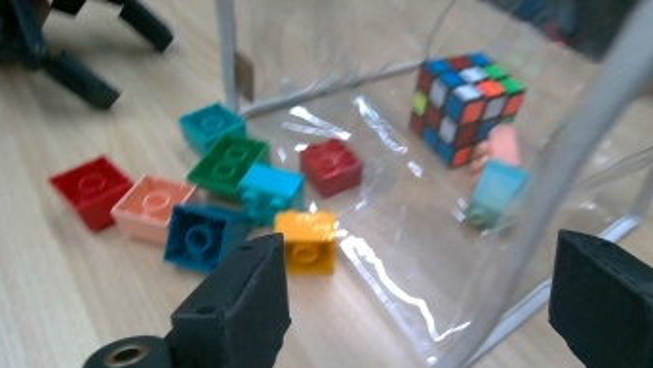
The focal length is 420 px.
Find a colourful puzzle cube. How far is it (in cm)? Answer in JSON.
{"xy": [469, 94], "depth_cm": 27.2}
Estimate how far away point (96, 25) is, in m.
0.381
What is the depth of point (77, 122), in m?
0.291
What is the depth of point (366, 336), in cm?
21.6
